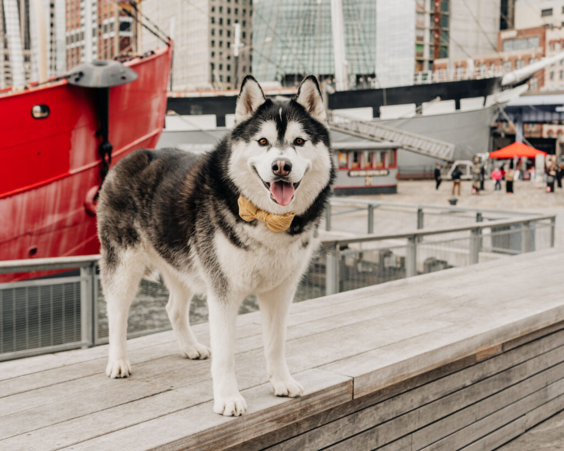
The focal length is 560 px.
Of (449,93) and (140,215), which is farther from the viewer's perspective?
(449,93)

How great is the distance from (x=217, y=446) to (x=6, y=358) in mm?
2706

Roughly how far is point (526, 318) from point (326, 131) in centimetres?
195

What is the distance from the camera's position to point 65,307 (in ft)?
14.3

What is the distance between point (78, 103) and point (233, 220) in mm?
8648

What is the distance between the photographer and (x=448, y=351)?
9.52ft

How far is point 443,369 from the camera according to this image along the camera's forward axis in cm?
297

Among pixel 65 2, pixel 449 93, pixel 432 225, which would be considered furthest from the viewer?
pixel 449 93

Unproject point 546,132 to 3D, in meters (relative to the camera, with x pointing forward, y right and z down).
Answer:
(64.75, 30.49, -10.73)

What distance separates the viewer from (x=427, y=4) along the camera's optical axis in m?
60.1

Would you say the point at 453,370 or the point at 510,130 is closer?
the point at 453,370

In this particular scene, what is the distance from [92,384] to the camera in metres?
2.48

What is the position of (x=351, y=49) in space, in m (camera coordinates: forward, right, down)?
(57.06, 7.02, -17.90)

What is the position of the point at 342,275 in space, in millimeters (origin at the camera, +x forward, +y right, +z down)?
(5363, 576, 478)

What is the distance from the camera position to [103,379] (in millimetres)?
2564

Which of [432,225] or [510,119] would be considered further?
[510,119]

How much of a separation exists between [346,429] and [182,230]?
1169 mm

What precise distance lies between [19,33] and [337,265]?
1369 cm

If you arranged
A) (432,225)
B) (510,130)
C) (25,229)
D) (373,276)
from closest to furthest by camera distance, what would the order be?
(373,276)
(25,229)
(432,225)
(510,130)

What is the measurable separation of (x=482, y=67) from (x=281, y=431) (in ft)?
132

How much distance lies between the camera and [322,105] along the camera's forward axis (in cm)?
220

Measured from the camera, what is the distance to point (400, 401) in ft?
9.11

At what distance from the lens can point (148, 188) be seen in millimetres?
2629
